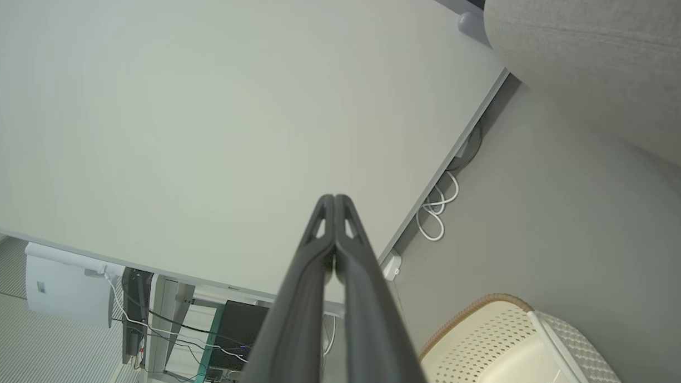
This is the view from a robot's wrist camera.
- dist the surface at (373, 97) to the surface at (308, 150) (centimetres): 20.3
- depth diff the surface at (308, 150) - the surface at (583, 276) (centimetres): 25.3
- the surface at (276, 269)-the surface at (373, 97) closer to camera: surface at (373, 97)
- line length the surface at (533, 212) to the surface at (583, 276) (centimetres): 14.9
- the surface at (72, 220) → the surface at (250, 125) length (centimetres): 58.7
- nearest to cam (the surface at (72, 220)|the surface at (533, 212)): surface at (533, 212)
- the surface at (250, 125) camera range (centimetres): 63.7
